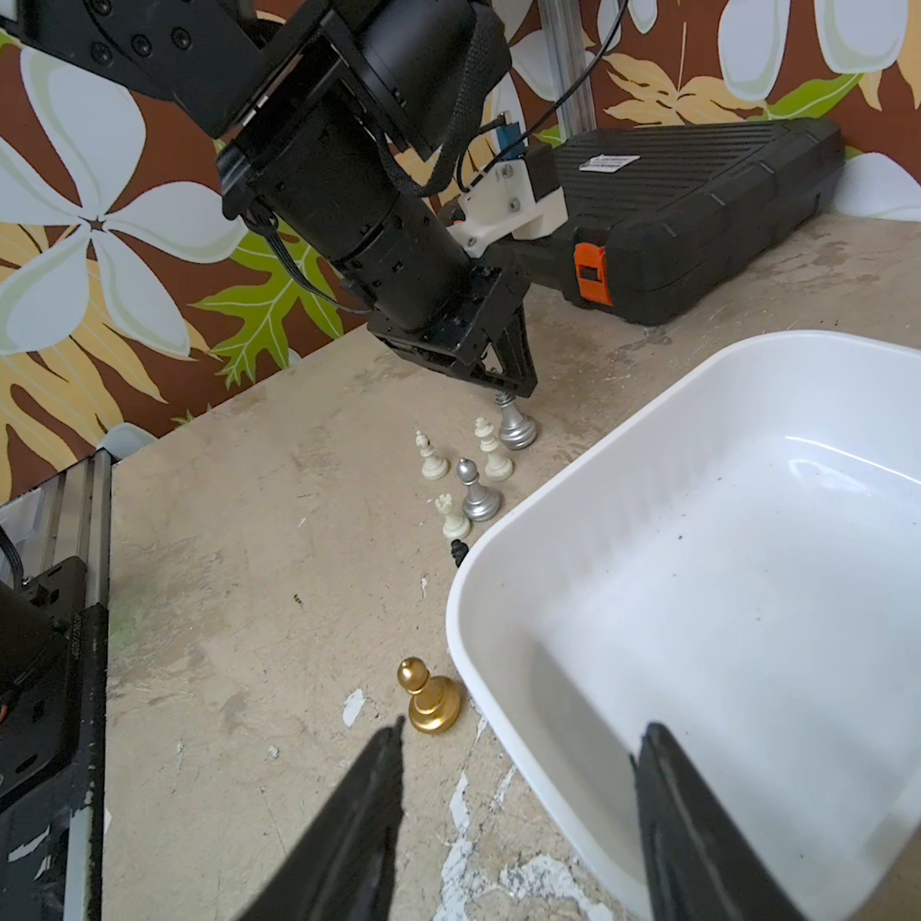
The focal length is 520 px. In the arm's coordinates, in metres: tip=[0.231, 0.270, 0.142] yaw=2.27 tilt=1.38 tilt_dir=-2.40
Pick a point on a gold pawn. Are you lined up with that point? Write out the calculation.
Gold pawn: at (431, 700)
Where the gripper would land if it went straight down: (585, 880)
Gap right in the image ≈ -0.073 m
Gap up in the image ≈ 0.084 m
Image right, in the arm's axes = (cos(yaw), sin(yaw)) = (cos(2.27), sin(2.27)) = (-0.644, 0.765)
Image up, in the arm's axes = (-sin(yaw), cos(yaw)) = (-0.765, -0.644)
Move = gap right × image right + gap up × image up = -0.073 × (-0.644, 0.765) + 0.084 × (-0.765, -0.644) = (-0.017, -0.110) m
New position = tip + move = (0.231, 0.270) + (-0.017, -0.110) = (0.214, 0.160) m
Distance to move = √((-0.017)² + (-0.110)²) = 0.111 m
Lined up (within 0.02 m)? 0.111 ≥ 0.02, so no
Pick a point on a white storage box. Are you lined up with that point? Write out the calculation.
White storage box: at (821, 606)
Where the gripper would land if it went straight down: (585, 880)
Gap right in the image ≈ 0.108 m
Gap up in the image ≈ 0.104 m
Image right, in the arm's axes = (cos(yaw), sin(yaw)) = (cos(2.27), sin(2.27)) = (-0.644, 0.765)
Image up, in the arm's axes = (-sin(yaw), cos(yaw)) = (-0.765, -0.644)
Move = gap right × image right + gap up × image up = 0.108 × (-0.644, 0.765) + 0.104 × (-0.765, -0.644) = (-0.149, 0.016) m
New position = tip + move = (0.231, 0.270) + (-0.149, 0.016) = (0.082, 0.286) m
Distance to move = √((-0.149)² + 0.016²) = 0.150 m
Lined up (within 0.02 m)? 0.150 ≥ 0.02, so no
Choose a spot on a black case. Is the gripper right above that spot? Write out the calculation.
Black case: at (684, 209)
Where the gripper would land if it went straight down: (585, 880)
Gap right in the image ≈ 0.127 m
Gap up in the image ≈ 0.401 m
Image right, in the arm's axes = (cos(yaw), sin(yaw)) = (cos(2.27), sin(2.27)) = (-0.644, 0.765)
Image up, in the arm's axes = (-sin(yaw), cos(yaw)) = (-0.765, -0.644)
Move = gap right × image right + gap up × image up = 0.127 × (-0.644, 0.765) + 0.401 × (-0.765, -0.644) = (-0.389, -0.161) m
New position = tip + move = (0.231, 0.270) + (-0.389, -0.161) = (-0.158, 0.109) m
Distance to move = √((-0.389)² + (-0.161)²) = 0.421 m
Lined up (within 0.02 m)? 0.421 ≥ 0.02, so no
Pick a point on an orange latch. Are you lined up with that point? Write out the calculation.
Orange latch: at (591, 275)
Where the gripper would land if it went straight down: (585, 880)
Gap right in the image ≈ 0.046 m
Gap up in the image ≈ 0.412 m
Image right, in the arm's axes = (cos(yaw), sin(yaw)) = (cos(2.27), sin(2.27)) = (-0.644, 0.765)
Image up, in the arm's axes = (-sin(yaw), cos(yaw)) = (-0.765, -0.644)
Move = gap right × image right + gap up × image up = 0.046 × (-0.644, 0.765) + 0.412 × (-0.765, -0.644) = (-0.345, -0.230) m
New position = tip + move = (0.231, 0.270) + (-0.345, -0.230) = (-0.114, 0.040) m
Distance to move = √((-0.345)² + (-0.230)²) = 0.415 m
Lined up (within 0.02 m)? 0.415 ≥ 0.02, so no
